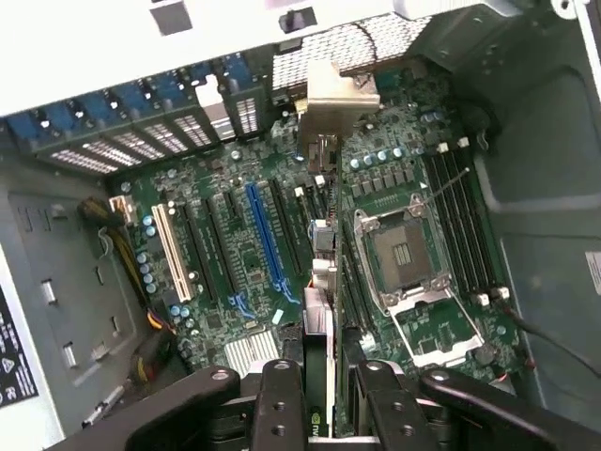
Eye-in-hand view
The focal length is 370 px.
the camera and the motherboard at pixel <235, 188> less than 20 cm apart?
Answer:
no
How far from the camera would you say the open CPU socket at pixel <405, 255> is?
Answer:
34.3 cm
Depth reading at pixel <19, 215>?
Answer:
20.3 cm
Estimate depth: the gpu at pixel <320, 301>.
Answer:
14.7 cm
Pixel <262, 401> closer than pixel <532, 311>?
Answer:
yes
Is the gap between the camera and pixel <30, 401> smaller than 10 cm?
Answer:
no
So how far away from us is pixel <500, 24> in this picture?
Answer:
22.3 cm
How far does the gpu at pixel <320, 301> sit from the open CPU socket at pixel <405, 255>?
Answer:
21.6 cm
